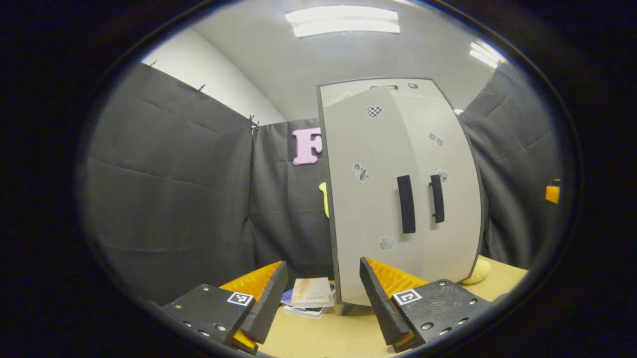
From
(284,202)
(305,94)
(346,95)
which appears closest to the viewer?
(346,95)

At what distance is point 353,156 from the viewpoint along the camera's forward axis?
1.580 ft

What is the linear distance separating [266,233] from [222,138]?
848mm

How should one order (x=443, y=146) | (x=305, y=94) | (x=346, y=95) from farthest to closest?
(x=305, y=94)
(x=346, y=95)
(x=443, y=146)

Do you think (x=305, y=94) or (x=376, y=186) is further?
(x=305, y=94)

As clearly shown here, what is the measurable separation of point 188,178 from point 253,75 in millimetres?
2191

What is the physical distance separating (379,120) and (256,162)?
1016mm

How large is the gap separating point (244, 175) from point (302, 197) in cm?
48.4

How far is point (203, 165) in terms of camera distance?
0.788 m

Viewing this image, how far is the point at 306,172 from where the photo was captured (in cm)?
114.7

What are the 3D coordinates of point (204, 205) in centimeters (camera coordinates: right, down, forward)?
(-65.8, 16.9, 74.2)

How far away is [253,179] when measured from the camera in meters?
1.156

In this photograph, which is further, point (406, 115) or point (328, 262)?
point (328, 262)

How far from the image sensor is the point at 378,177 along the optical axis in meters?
0.435

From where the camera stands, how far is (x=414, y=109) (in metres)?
0.435

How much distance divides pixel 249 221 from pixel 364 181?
0.932 meters

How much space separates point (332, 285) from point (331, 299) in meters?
0.189

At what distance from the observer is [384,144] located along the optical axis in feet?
1.445

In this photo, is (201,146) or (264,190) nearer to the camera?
(201,146)

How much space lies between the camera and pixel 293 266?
95.5 cm

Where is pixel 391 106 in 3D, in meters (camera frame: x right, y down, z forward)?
(0.247, -0.283, 0.441)

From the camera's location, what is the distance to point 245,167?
1.151 metres

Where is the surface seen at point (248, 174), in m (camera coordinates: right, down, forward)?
(-0.545, -0.051, 1.161)
